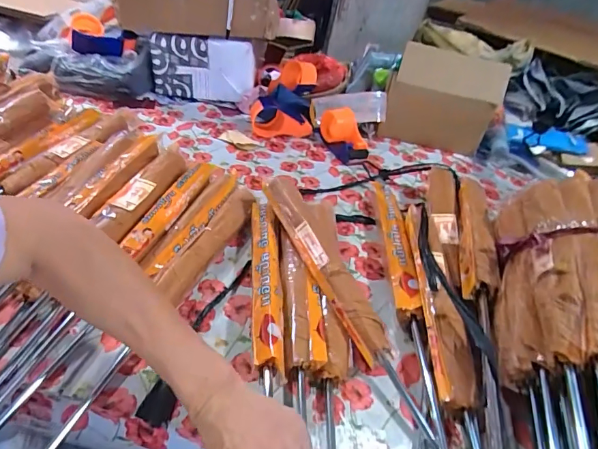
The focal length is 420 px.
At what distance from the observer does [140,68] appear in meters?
1.063

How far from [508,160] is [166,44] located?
91.3 cm

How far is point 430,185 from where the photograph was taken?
91.2 cm

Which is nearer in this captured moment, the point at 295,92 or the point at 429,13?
the point at 295,92

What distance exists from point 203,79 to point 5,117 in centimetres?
49.4

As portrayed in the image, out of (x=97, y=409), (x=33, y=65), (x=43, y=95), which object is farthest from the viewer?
(x=33, y=65)

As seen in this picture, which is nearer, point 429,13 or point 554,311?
point 554,311

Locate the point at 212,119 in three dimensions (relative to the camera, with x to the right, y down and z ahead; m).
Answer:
(-0.218, -0.262, 1.029)

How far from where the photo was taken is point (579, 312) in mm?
468

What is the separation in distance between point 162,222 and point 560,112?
4.040 feet

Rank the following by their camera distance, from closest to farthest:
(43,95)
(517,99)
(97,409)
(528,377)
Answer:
(97,409) < (528,377) < (43,95) < (517,99)

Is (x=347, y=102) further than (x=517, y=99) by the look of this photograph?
No

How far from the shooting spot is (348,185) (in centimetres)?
88.6

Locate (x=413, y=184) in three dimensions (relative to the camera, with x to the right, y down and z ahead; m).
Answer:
(0.255, -0.090, 0.962)

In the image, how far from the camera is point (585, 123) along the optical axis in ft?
3.991

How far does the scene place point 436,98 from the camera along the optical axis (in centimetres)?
107.6

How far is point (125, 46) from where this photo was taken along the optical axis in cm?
101.4

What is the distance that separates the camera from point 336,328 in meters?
0.536

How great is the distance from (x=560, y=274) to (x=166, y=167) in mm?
562

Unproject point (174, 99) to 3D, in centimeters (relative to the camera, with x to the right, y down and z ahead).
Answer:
(-33.2, -33.2, 107.9)

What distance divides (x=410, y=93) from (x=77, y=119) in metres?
0.777

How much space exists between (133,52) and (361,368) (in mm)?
923

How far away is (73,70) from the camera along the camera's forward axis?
3.103 ft
